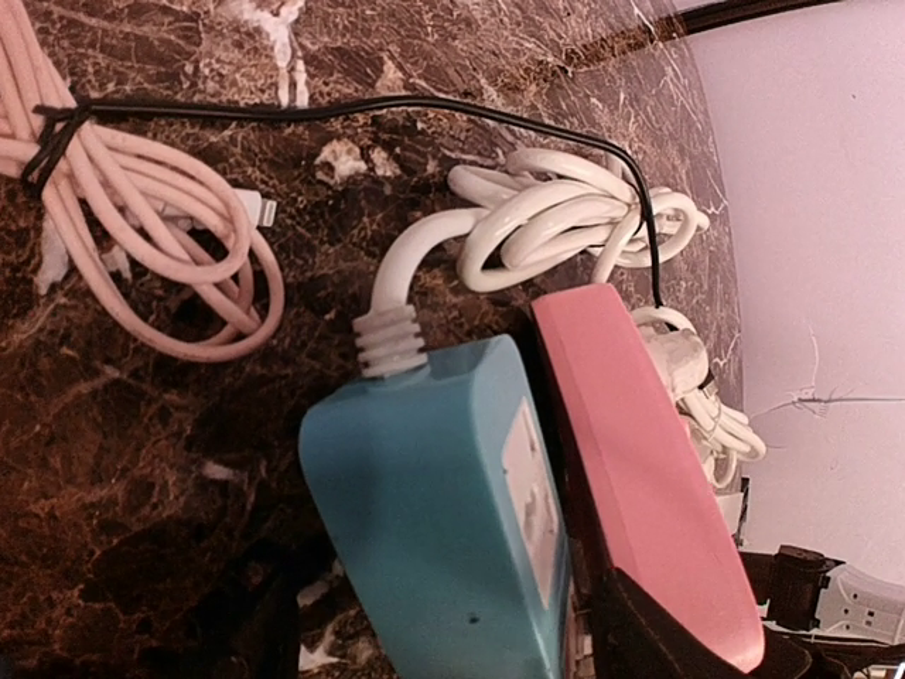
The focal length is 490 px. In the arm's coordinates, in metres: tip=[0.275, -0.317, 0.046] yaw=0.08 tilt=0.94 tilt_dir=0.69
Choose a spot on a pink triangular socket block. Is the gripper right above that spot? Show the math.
Pink triangular socket block: at (668, 536)
Where the gripper would land: (452, 598)
Offset right in the image ~ 0.040 m
Offset up in the image ~ 0.007 m
Image right, in the arm's axes = (cos(yaw), sin(yaw)) = (cos(0.08), sin(0.08)) = (0.997, 0.080)
Image up, in the arm's axes = (-sin(yaw), cos(yaw)) = (-0.080, 0.997)
Move = offset right * image right + offset up * image up = 0.040 * (0.997, 0.080) + 0.007 * (-0.080, 0.997) = (0.039, 0.010) m
Goal = tip + move = (0.275, -0.317) + (0.039, 0.010) = (0.314, -0.307) m
Distance to move = sqrt(0.039**2 + 0.010**2) = 0.040 m
Lined up (within 0.02 m)? 0.040 >= 0.02, so no
